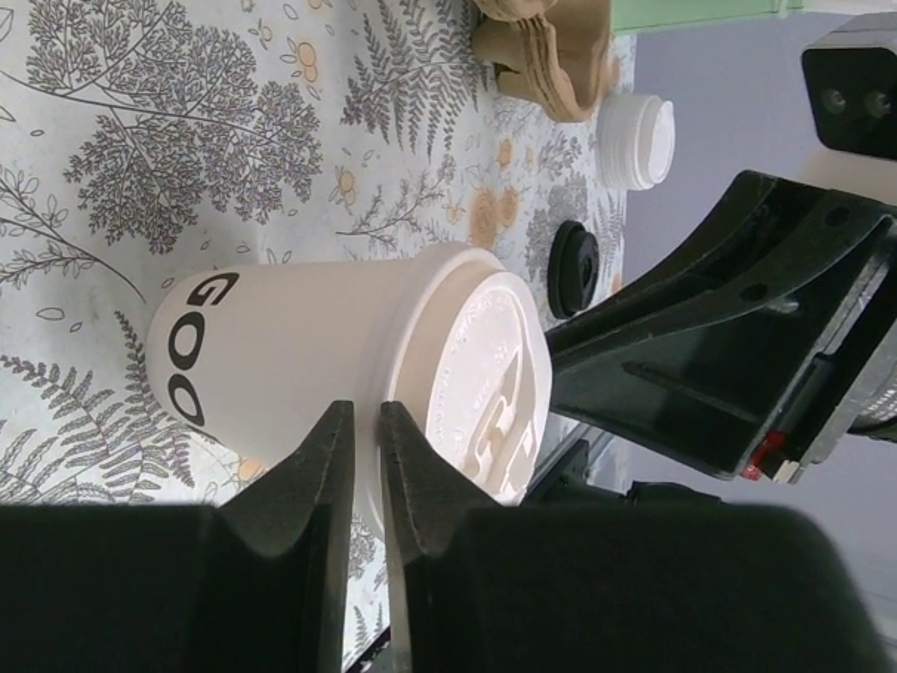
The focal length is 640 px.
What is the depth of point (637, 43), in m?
0.733
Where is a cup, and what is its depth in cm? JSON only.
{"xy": [280, 339], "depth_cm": 18.0}
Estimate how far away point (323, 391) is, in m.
0.166
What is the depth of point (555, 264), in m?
0.543
